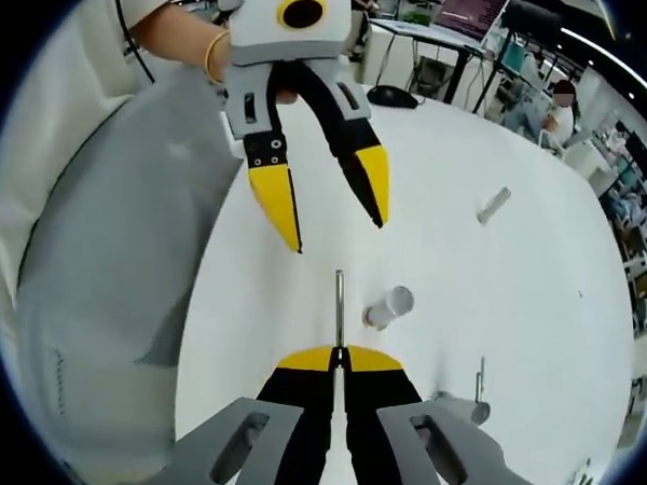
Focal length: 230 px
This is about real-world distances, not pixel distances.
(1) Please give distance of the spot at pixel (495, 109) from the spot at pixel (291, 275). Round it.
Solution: Around 119 inches.
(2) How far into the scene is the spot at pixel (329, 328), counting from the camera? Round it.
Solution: It's 7 inches away.
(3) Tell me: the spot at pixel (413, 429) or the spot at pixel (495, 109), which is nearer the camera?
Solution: The spot at pixel (413, 429) is the nearer one.
